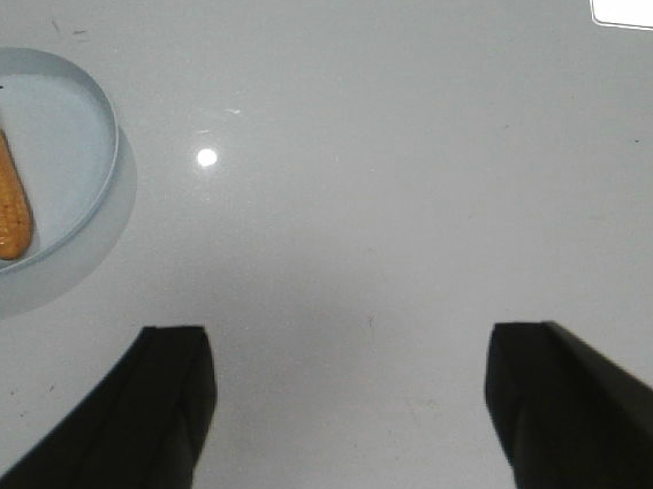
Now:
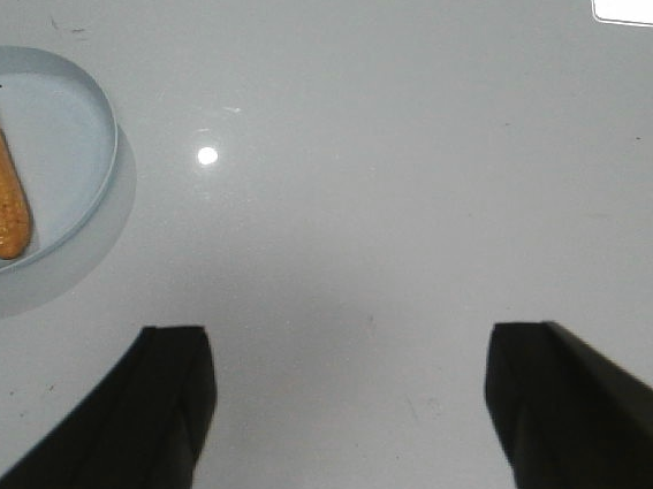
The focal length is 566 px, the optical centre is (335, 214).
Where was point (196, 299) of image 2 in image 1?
[196, 300]
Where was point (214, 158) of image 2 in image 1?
[214, 159]
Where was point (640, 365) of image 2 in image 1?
[639, 366]
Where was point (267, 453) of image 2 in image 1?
[267, 454]
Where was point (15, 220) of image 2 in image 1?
[16, 221]
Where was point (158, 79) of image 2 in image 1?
[158, 81]
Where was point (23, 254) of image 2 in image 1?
[24, 255]
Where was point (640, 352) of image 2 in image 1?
[639, 354]
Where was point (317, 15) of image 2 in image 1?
[317, 17]
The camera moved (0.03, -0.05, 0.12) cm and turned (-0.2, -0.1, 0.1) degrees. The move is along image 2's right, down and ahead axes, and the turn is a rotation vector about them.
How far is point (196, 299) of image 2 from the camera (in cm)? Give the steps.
In image 1: (196, 300)
Lens distortion: small
Without the rotation = (196, 300) rotated by (0.2, 0.1, -0.1) degrees = (197, 298)
Shift in x = 197 - 196 = 1 px, too small to triangulate
Estimated depth ≈ 37.4 cm
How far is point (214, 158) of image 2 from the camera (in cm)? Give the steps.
In image 1: (214, 159)
Lens distortion: small
Without the rotation = (214, 159) rotated by (0.2, 0.1, -0.1) degrees = (215, 157)
Shift in x = 215 - 214 = 1 px, too small to triangulate
Estimated depth ≈ 41.6 cm
